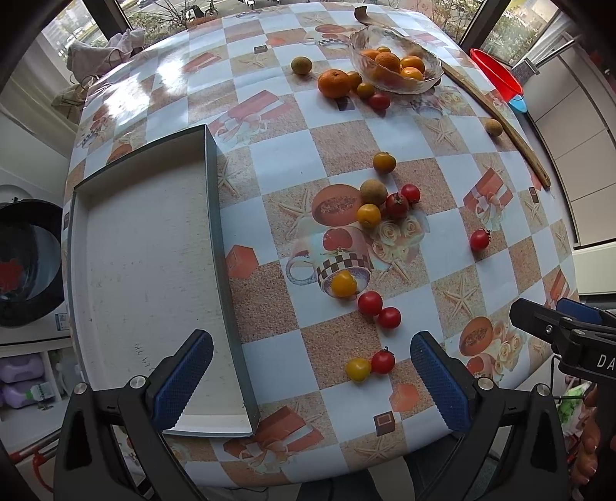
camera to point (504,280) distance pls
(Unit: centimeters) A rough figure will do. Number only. 21
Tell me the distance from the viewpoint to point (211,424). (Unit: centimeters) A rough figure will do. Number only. 17
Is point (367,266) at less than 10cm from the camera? No
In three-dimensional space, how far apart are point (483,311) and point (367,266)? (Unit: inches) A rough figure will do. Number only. 6
